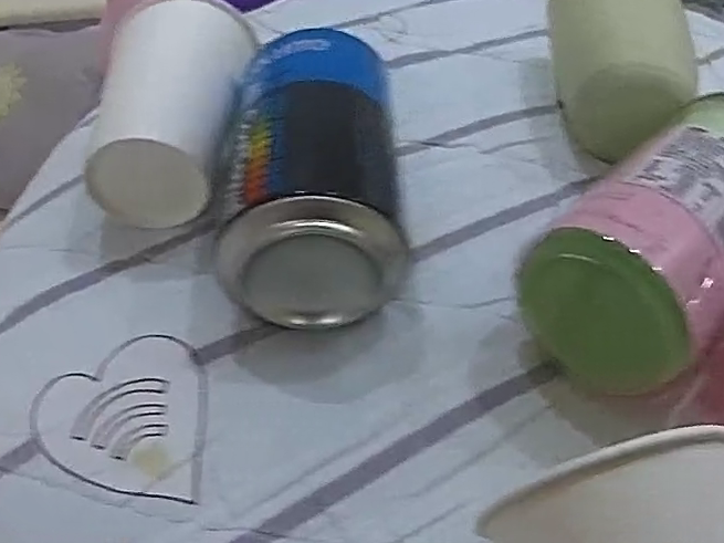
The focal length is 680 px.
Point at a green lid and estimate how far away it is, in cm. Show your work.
Pixel: (595, 304)
Opposite edges: (538, 243), (667, 382)
Size in the image = sqrt((667 - 538)^2 + (382 - 243)^2) = 190 px
Actual size: about 5.9 cm
Distance = focal length * actual size / size in the image = 680 * 5.9 / 190 = 21.1 cm
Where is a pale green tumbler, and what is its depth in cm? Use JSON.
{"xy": [619, 29], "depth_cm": 28.4}
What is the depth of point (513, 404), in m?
0.226
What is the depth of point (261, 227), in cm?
19.8
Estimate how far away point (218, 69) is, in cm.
24.9
